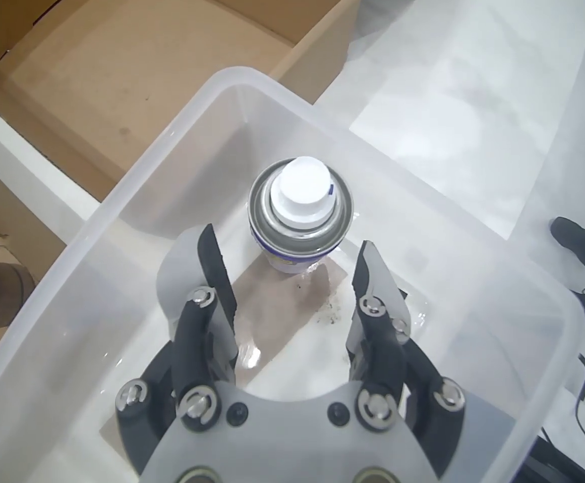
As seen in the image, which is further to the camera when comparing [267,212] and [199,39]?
[199,39]

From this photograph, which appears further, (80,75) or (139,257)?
(80,75)

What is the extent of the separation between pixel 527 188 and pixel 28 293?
1.412 ft

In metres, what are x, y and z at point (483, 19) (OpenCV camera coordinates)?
(0.206, -0.239, 0.238)

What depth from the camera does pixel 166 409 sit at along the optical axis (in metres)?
0.07

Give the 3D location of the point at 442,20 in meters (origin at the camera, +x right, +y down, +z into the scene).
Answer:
(0.155, -0.228, 0.234)

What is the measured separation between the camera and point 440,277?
192mm

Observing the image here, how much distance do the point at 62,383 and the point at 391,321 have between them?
0.18m

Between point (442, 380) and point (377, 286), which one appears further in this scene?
point (377, 286)

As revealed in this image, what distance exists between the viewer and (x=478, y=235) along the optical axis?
0.10 metres

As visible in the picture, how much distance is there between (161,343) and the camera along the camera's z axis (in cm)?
17.6

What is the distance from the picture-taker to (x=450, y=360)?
181mm

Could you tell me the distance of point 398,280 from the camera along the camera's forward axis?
189mm

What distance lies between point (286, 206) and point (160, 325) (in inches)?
6.20

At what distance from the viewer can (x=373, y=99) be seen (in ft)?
0.71

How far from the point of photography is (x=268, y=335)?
18.0 centimetres

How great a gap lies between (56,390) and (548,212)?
392 mm

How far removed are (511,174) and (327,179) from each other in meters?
0.23

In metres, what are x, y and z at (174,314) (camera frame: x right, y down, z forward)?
(-0.043, 0.026, 0.086)

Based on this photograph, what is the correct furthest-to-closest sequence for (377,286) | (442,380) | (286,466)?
(377,286)
(442,380)
(286,466)

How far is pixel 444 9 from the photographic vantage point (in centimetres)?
23.7

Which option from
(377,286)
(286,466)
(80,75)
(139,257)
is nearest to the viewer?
(286,466)

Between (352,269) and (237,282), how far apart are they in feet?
0.30
